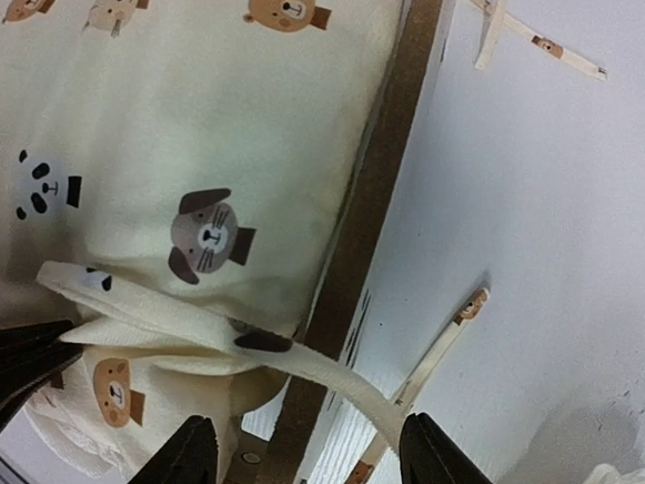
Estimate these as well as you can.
The range from the camera to the spot at pixel (518, 38) is 10.6 inches.
The range from the camera to the spot at pixel (201, 464) is 3.4 inches.
The range from the camera to the spot at pixel (431, 333) is 9.8 inches.
